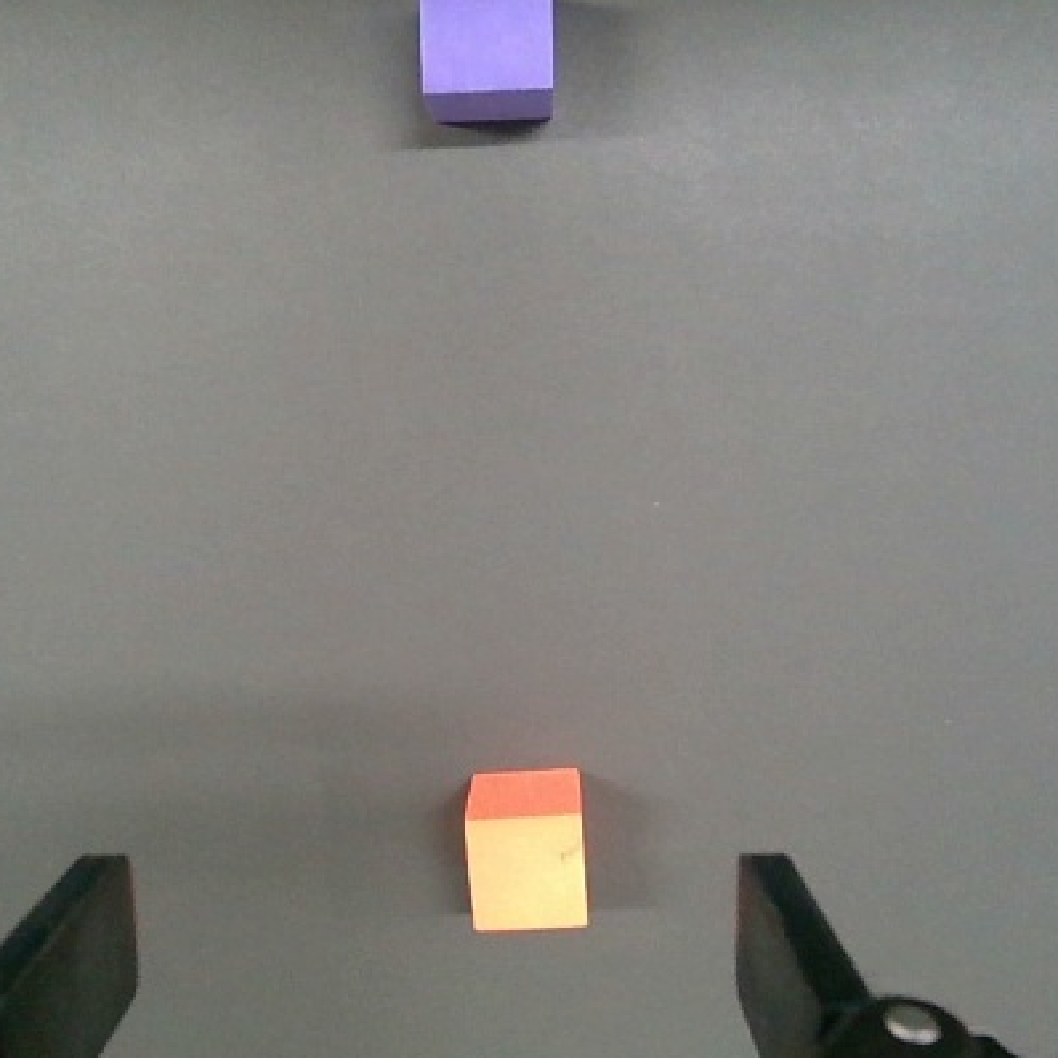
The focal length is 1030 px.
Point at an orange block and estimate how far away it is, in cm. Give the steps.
Position in the image: (519, 814)
Edge pixels: (520, 773), (530, 929)
Apparent size = √((530 - 520)² + (929 - 773)²) = 156 px
Actual size ≈ 8.2 cm
Distance from the camera = focal length × actual size / apparent size = 1030 × 8.2 / 156 = 54.1 cm
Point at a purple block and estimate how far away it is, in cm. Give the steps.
Position in the image: (485, 6)
Edge pixels: (420, 40), (550, 36)
Apparent size = √((550 - 420)² + (40 - 36)²) = 130 px
Actual size ≈ 6.0 cm
Distance from the camera = focal length × actual size / apparent size = 1030 × 6.0 / 130 = 47.5 cm
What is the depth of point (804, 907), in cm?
12.9
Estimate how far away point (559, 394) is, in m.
0.552
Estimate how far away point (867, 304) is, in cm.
53.5
